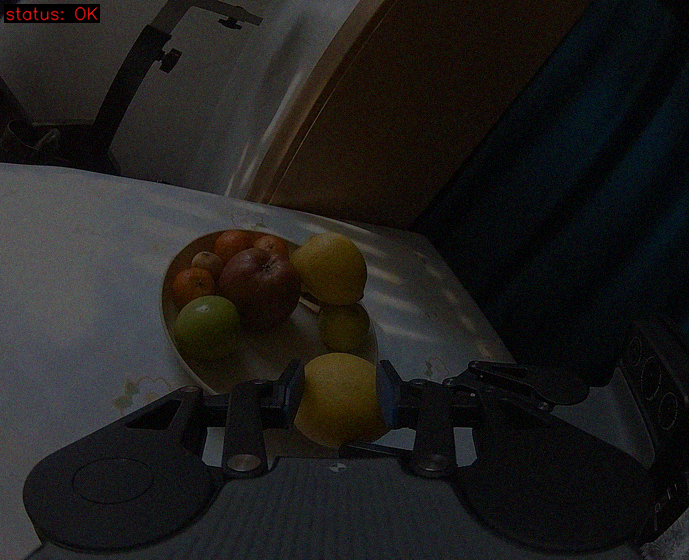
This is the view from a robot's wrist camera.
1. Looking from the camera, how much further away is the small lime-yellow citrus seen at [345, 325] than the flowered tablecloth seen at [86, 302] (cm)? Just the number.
8.6
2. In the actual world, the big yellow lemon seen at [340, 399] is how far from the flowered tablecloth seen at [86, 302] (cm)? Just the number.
20.5
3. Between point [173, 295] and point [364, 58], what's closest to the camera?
point [173, 295]
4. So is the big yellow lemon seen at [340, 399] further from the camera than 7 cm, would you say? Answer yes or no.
yes
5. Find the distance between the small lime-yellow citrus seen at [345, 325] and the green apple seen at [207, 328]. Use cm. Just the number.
12.2
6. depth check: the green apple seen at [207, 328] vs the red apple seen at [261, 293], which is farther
red apple
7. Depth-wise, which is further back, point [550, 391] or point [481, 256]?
point [481, 256]
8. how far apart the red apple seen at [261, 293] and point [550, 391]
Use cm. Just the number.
21.2
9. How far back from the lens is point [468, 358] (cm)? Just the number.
41.9
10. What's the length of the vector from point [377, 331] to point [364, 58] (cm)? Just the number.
33.5
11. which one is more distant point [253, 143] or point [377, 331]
point [253, 143]
